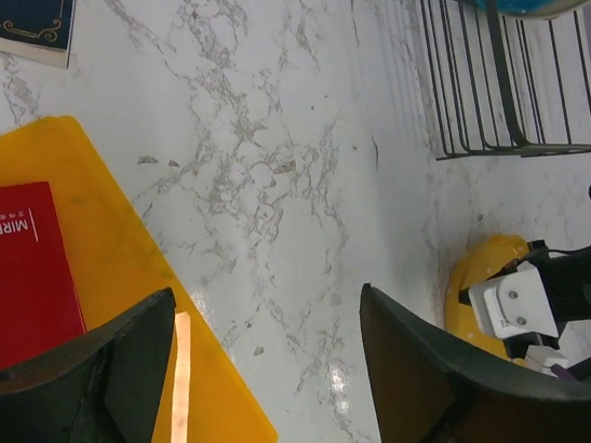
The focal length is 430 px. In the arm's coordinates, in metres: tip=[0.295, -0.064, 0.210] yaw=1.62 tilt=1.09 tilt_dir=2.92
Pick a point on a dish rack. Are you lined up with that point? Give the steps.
Dish rack: pixel (502, 85)
Where the gripper would land if it went straight down: (150, 301)
Gap right in the picture: about 0.293 m
Gap up in the picture: about 0.197 m
Picture right, in the arm's axes = (cos(yaw), sin(yaw)) = (cos(1.62), sin(1.62)) = (-0.049, 0.999)
Picture up, in the arm's axes = (-sin(yaw), cos(yaw)) = (-0.999, -0.049)
Move = gap right * picture right + gap up * picture up = 0.293 * (-0.049, 0.999) + 0.197 * (-0.999, -0.049) = (-0.211, 0.283) m
New position = tip + move = (0.295, -0.064) + (-0.211, 0.283) = (0.084, 0.219) m
Distance to move = sqrt((-0.211)^2 + 0.283^2) = 0.353 m
Lined up (within 0.02 m)? 0.353 >= 0.02, so no
